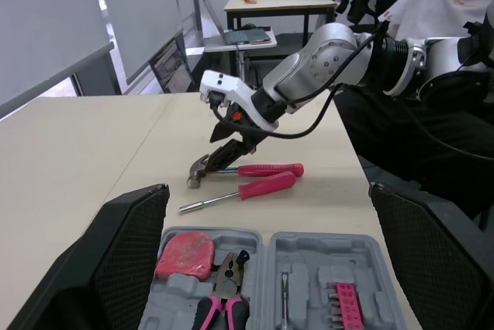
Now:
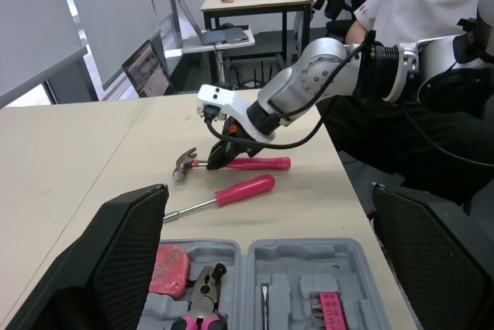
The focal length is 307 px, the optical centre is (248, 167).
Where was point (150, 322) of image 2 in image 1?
[177, 300]
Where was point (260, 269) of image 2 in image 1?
[281, 258]
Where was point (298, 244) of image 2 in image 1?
[317, 238]
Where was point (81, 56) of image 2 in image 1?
[108, 51]
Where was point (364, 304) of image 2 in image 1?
[378, 296]
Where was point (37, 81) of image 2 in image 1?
[66, 74]
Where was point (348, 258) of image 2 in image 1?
[364, 253]
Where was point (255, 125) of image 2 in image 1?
moved
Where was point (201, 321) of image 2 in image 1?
[225, 301]
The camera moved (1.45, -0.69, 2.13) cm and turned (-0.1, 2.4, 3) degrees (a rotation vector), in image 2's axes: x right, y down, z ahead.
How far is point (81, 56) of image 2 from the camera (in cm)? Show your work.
Same point in image 1: (108, 51)
Lens distortion: small
Corrected for the turn = (108, 51) rotated by (0.1, -2.4, -3) degrees = (86, 56)
Parallax in x = 86 − 81 = 5 px, too small to triangulate
Depth by eye ≈ 124.9 cm
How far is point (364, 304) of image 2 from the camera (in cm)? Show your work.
Same point in image 1: (378, 296)
Lens distortion: small
Corrected for the turn = (378, 296) rotated by (0.1, -2.4, -3) degrees = (369, 287)
Parallax in y = 287 − 304 = -17 px
Pixels from centre = 287 − 167 = 120 px
Depth = (focal length × move down − pixels from centre × move ahead) ÷ parallax = (307 × (-0.69) − 120 × 2.13) ÷ (-17) = (-211.83 − 255.6) ÷ (-17) = -467.43 ÷ (-17) = 27.5 cm
